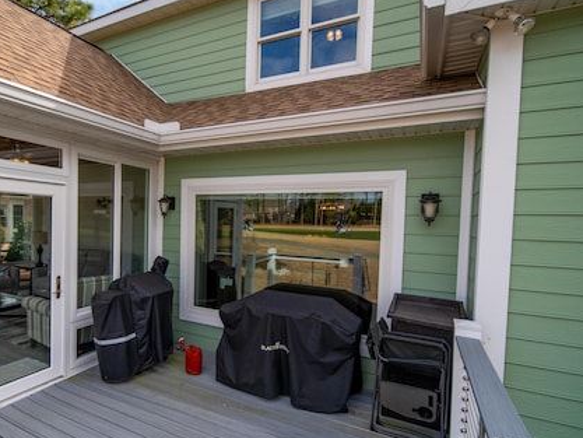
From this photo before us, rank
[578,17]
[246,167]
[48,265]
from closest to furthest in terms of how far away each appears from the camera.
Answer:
[578,17] → [48,265] → [246,167]

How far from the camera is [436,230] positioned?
3.54 meters

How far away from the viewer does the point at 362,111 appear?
322 cm

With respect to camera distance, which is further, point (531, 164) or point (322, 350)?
point (322, 350)

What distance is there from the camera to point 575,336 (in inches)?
103

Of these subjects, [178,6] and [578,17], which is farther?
[178,6]

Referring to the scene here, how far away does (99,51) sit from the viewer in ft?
16.7

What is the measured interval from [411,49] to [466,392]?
10.9 ft

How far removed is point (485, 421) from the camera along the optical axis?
5.04ft

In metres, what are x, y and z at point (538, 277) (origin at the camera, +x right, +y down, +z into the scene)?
(1.62, 0.39, 2.67)

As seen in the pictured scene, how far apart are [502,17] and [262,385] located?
3.58m

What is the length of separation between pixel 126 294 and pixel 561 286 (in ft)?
11.6

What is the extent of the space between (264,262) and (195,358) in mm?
1366

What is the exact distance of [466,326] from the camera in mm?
2670

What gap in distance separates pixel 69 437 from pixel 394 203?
140 inches

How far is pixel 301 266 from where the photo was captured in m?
4.14

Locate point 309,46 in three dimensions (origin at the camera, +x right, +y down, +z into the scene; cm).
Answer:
(18, -222, 440)

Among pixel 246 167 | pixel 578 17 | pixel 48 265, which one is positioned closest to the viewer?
pixel 578 17

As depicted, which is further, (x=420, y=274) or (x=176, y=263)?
(x=176, y=263)

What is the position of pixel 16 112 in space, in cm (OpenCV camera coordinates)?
(-236, -91, 251)

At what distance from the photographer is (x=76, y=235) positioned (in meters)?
3.33

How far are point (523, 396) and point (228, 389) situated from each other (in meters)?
2.43

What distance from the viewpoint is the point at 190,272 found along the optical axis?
446cm
